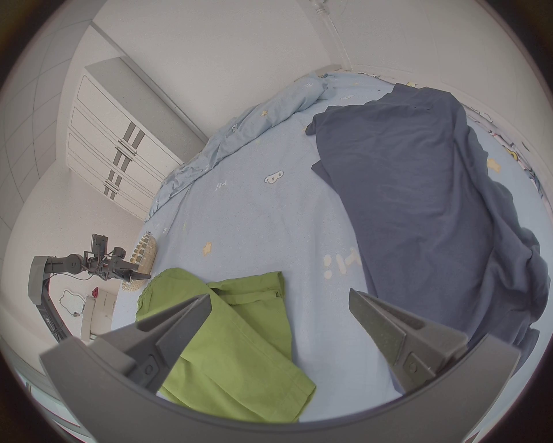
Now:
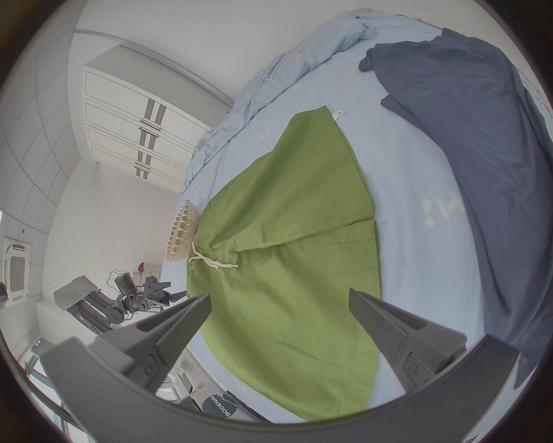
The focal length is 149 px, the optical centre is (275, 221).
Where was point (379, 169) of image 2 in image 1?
[295, 228]
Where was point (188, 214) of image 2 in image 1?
[147, 247]
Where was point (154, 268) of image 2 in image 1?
[108, 295]
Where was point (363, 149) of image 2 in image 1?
[287, 210]
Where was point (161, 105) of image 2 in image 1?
[140, 131]
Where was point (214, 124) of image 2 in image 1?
[187, 159]
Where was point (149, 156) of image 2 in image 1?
[119, 177]
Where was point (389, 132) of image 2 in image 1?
[310, 195]
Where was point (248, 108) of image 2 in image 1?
[214, 154]
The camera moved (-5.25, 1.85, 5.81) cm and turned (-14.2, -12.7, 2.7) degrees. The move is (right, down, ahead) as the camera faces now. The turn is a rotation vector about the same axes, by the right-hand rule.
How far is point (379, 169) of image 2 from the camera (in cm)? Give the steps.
Same point in image 1: (295, 228)
Lens distortion: too large to triangulate
Estimated depth ≈ 16.4 cm
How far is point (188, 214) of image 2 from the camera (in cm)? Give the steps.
Same point in image 1: (147, 247)
Lens distortion: too large to triangulate
Estimated depth ≈ 48.8 cm
